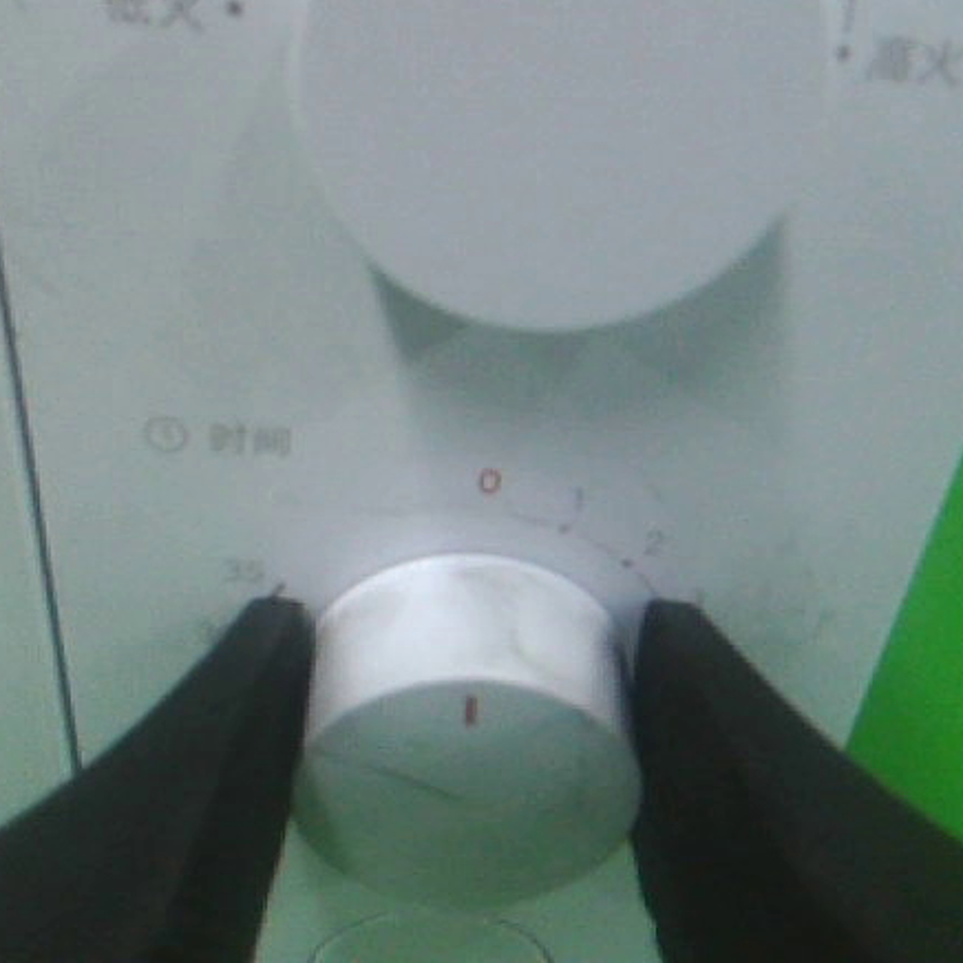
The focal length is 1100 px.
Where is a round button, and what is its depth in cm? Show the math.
Pixel: (562, 102)
Edge pixels: (297, 117), (822, 117)
Span in the image = 822 − 297 = 525 px
Real span ≈ 3.7 cm
Distance from the camera = focal length × real span ÷ span in the image = 1100 × 3.7 ÷ 525 = 7.8 cm
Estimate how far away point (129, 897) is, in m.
0.063
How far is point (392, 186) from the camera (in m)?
0.080
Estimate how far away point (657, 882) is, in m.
0.110
